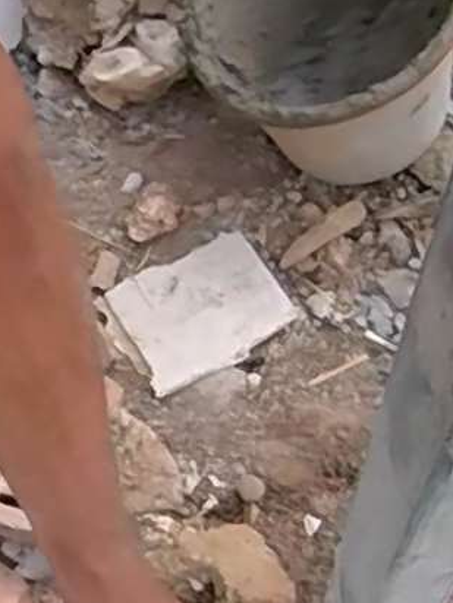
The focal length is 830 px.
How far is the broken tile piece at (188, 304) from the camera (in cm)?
79.2
